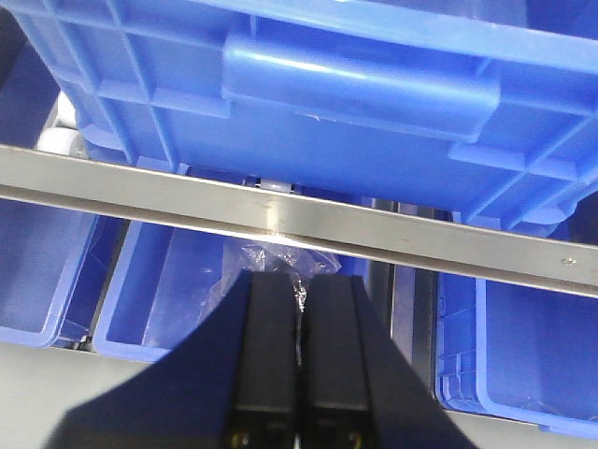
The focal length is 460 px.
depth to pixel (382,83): 6.9 inches.
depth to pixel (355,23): 6.2 inches.
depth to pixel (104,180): 12.5 inches.
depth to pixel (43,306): 28.8 inches.
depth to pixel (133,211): 14.5 inches.
